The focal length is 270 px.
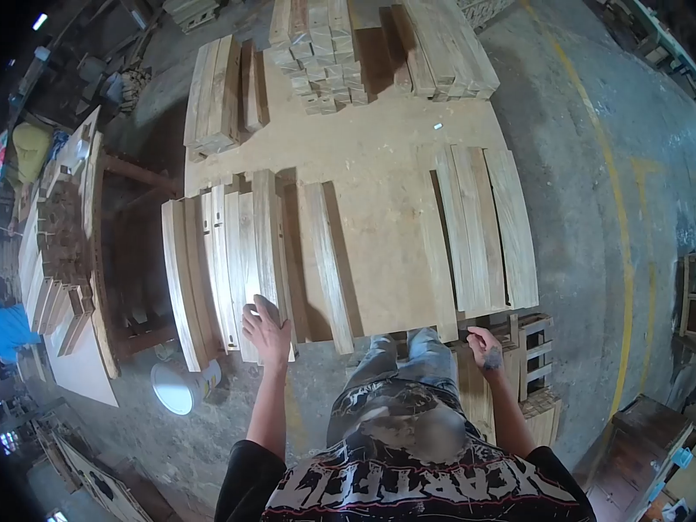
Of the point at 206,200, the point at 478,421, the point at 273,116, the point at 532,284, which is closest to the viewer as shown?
the point at 532,284

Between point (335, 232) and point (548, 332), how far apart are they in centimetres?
131.7

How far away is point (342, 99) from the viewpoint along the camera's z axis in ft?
2.302

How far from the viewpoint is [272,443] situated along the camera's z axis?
1.325 ft

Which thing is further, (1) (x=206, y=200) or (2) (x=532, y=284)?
(1) (x=206, y=200)

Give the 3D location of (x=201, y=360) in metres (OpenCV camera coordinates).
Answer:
(-0.384, 0.252, 0.583)

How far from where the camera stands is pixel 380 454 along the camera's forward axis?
0.259m

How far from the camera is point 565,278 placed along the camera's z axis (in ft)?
3.978

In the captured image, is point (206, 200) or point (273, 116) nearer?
point (206, 200)

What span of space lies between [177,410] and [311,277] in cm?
121.0

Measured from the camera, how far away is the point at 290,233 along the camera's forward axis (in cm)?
71.8

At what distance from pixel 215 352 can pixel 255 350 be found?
12.4cm

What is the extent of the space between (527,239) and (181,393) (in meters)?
1.625

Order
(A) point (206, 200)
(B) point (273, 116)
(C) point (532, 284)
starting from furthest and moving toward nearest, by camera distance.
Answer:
(B) point (273, 116)
(A) point (206, 200)
(C) point (532, 284)

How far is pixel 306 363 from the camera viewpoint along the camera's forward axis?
141.0 cm

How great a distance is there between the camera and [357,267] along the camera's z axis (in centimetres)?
70.3

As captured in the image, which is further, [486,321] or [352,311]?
[486,321]

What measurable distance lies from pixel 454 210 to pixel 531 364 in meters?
1.354

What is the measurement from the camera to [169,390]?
1081mm

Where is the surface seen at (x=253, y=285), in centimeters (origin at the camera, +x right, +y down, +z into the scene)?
(-23.7, 6.0, 64.3)

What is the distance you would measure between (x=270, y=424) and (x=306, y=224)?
49.0cm

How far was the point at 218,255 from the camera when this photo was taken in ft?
2.148

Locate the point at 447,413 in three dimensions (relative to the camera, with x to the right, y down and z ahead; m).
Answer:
(0.145, 0.227, 0.331)
